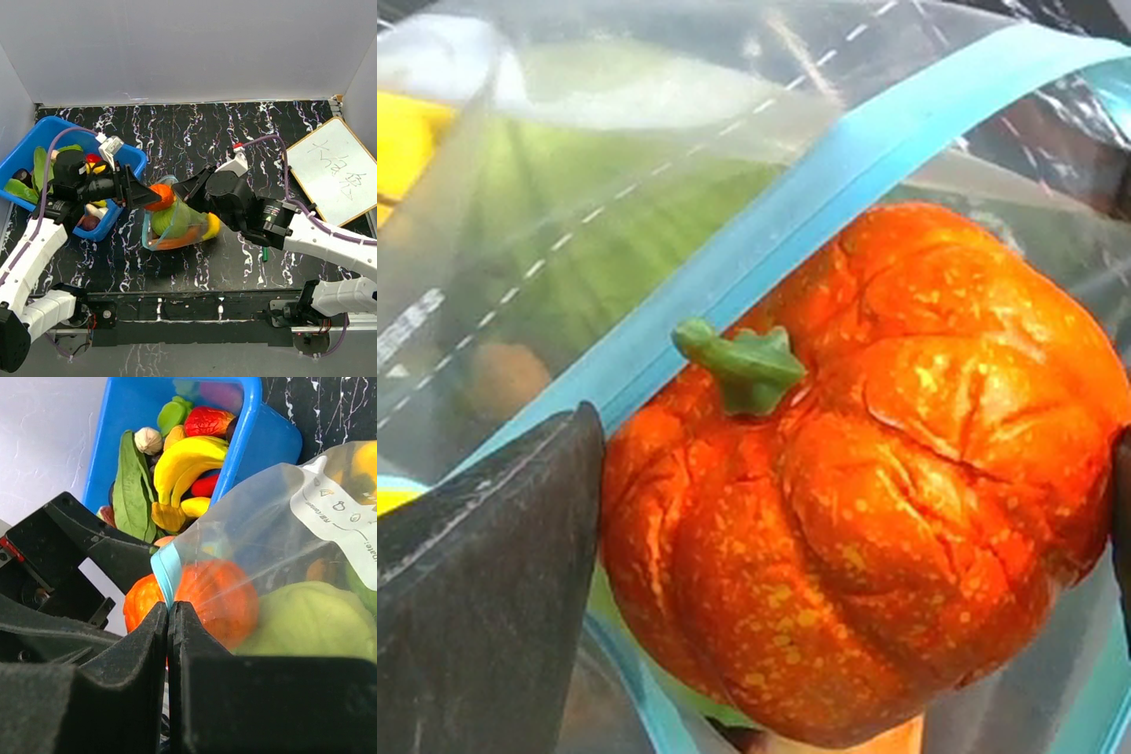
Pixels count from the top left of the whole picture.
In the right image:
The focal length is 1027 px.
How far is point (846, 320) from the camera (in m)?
0.13
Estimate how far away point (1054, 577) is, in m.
0.13
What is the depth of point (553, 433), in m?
0.13
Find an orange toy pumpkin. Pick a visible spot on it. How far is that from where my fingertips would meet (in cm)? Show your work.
Where the fingertips would meet: pixel (853, 446), depth: about 14.9 cm
Orange toy pumpkin: pixel (876, 452), depth: about 12.0 cm
Ahead = object depth - fingertip depth = 12.0 - 14.9 = -2.9 cm
Right of the fingertips: about 0.3 cm
Down from the fingertips: about -0.3 cm
Total distance = sqrt(ahead^2 + right^2 + down^2) = sqrt((-2.9)^2 + 0.3^2 + (-0.3)^2) = 2.9 cm
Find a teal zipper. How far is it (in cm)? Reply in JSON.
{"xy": [829, 202], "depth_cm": 12.8}
